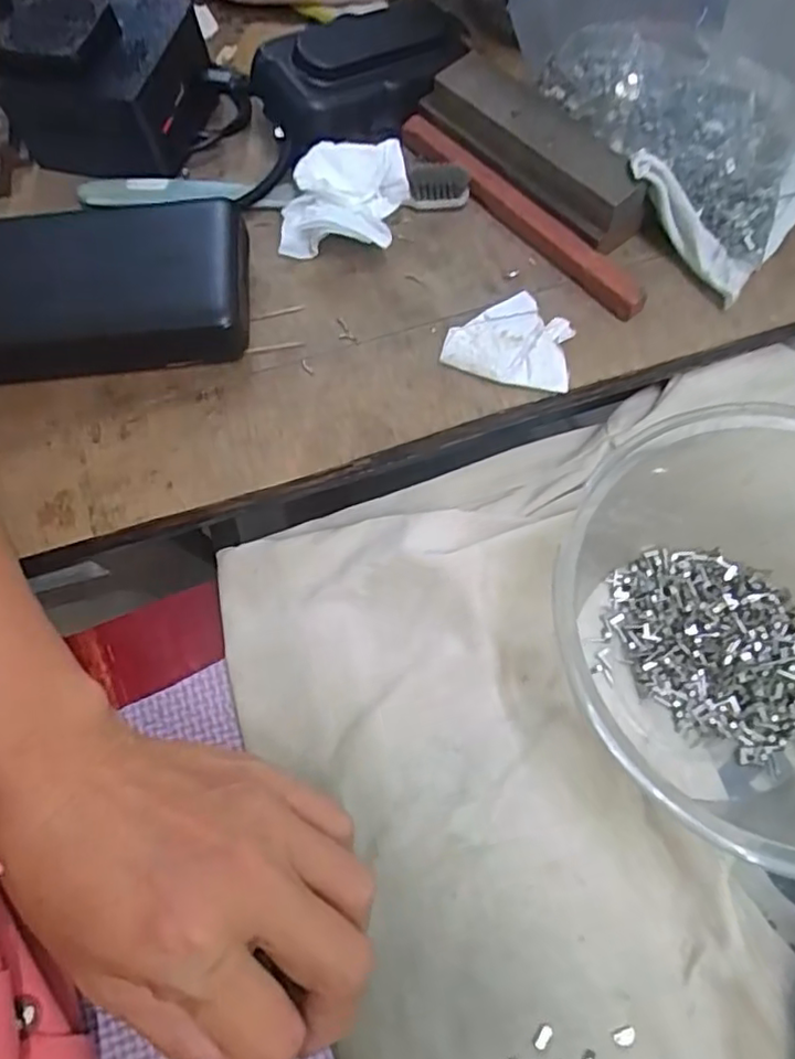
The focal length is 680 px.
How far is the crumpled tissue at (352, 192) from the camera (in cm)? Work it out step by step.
Opposite edges: (289, 201), (407, 200)
Physical size ≈ 5.4 cm
Apparent size = sqrt((407 - 289)^2 + (201 - 200)^2) = 118 px
Distance = focal length * physical size / apparent size = 680 * 5.4 / 118 = 31.1 cm
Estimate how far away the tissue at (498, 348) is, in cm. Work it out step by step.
Opposite edges: (446, 334), (574, 334)
Physical size ≈ 5.5 cm
Apparent size = 574 - 446 = 128 px
Distance = focal length * physical size / apparent size = 680 * 5.5 / 128 = 29.2 cm
